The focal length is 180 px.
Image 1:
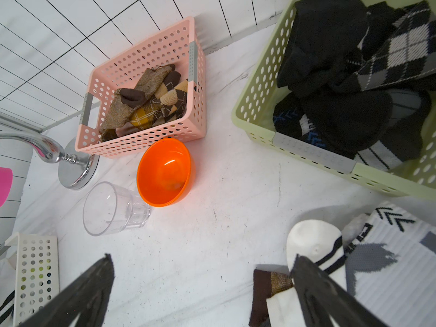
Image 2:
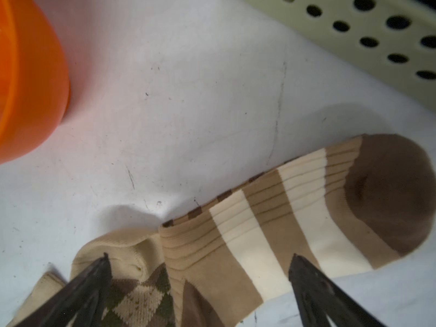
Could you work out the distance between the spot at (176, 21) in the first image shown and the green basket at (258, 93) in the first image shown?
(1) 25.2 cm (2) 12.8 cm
1

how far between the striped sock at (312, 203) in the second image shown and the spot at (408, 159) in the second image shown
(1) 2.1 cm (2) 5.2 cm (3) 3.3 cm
2

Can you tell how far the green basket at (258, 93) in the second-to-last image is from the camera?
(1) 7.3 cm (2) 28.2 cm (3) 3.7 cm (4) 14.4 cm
2

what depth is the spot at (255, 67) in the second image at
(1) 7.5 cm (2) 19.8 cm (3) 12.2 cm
3

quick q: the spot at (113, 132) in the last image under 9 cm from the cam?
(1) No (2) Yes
1

